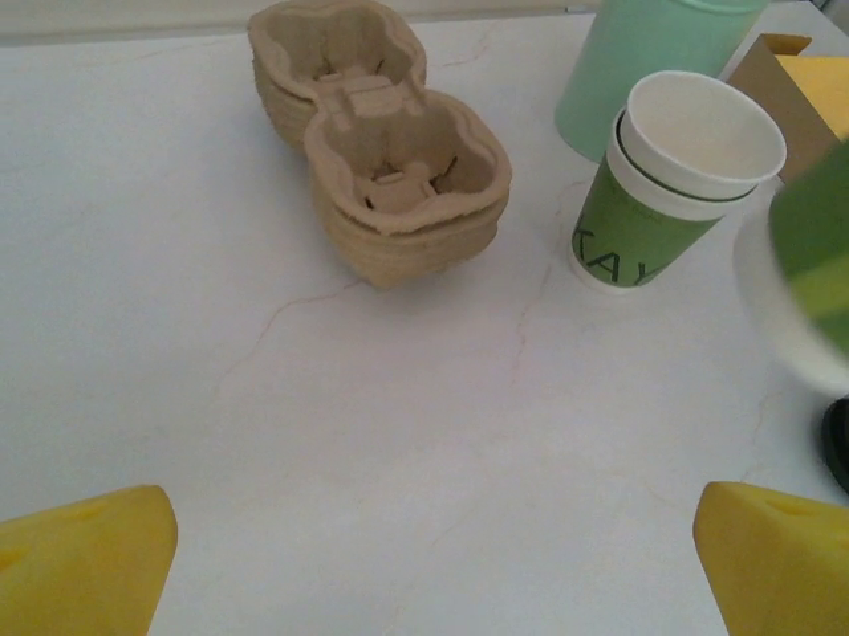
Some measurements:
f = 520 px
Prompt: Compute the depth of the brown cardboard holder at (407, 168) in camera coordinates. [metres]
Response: approx. 0.337 m

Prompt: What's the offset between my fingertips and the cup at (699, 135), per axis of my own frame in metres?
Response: right 0.157 m; up 0.037 m; forward 0.251 m

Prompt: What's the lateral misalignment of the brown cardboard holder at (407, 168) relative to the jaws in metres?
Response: left 0.015 m

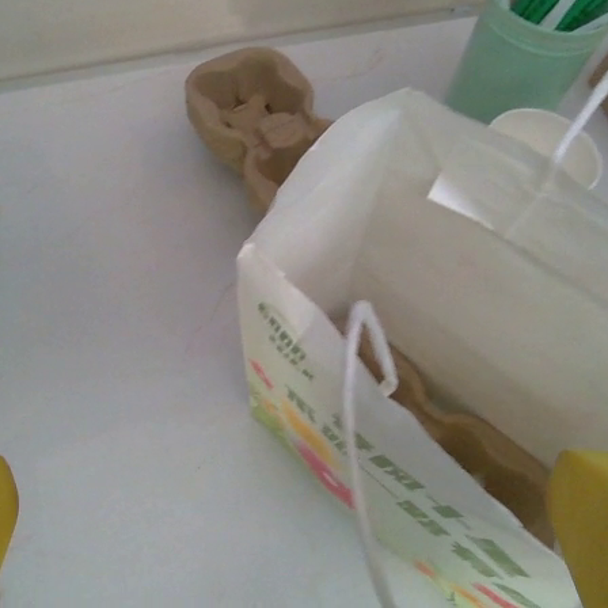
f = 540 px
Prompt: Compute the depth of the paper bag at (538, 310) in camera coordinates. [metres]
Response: approx. 0.276 m

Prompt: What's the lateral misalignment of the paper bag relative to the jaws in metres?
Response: right 0.135 m

